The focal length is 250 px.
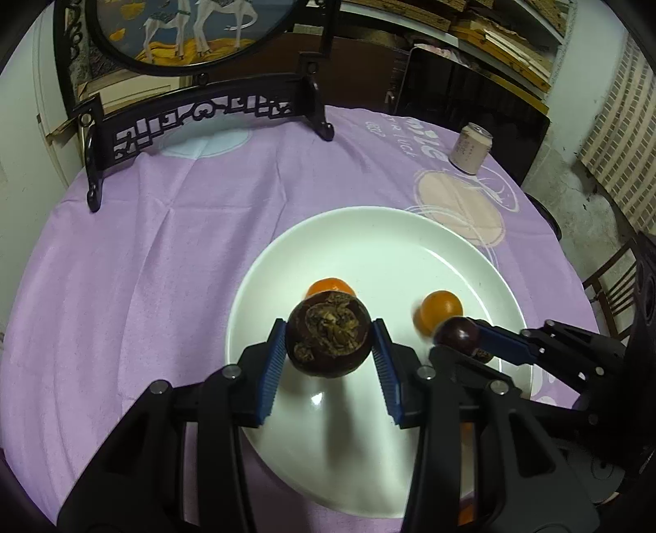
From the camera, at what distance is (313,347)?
0.333ft

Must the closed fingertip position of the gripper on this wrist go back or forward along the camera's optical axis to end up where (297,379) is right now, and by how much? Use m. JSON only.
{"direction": "forward", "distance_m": 0.026}

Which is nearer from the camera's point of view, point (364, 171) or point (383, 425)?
point (383, 425)

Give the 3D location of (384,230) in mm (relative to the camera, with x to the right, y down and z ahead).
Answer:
(53, -28, 233)

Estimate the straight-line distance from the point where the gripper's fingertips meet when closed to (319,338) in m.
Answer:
0.028

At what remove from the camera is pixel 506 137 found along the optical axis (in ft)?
3.265

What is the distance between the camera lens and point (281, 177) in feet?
0.960

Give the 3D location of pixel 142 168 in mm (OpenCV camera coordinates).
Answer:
(-255, -125, 259)

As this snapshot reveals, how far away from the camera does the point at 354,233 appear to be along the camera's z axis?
22.5 cm

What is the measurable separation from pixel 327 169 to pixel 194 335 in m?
0.257

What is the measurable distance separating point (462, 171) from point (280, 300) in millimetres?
414

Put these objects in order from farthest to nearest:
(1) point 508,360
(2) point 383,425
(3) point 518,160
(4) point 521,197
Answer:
(3) point 518,160 > (4) point 521,197 > (2) point 383,425 > (1) point 508,360

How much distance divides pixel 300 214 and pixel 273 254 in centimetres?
8.7

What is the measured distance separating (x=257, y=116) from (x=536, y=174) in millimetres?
1631

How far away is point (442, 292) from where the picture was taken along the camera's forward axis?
0.184 meters

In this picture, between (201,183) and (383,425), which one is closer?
(383,425)

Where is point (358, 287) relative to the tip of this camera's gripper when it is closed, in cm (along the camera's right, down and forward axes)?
(2.5, -1.2, 7.9)

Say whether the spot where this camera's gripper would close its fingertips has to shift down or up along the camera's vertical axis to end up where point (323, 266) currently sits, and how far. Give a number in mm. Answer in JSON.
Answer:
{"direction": "up", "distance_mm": 30}

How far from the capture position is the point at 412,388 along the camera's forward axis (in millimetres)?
72

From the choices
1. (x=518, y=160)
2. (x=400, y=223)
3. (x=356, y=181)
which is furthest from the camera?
(x=518, y=160)

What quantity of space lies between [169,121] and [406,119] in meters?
0.495

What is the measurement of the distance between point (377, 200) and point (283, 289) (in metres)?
0.174

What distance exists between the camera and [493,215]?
331 millimetres

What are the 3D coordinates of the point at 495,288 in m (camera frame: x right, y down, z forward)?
(0.167, 0.028, 0.211)

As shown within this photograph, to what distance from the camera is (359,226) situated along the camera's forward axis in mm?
226

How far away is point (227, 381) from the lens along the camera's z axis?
7.0cm

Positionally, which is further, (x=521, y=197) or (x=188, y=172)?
(x=521, y=197)
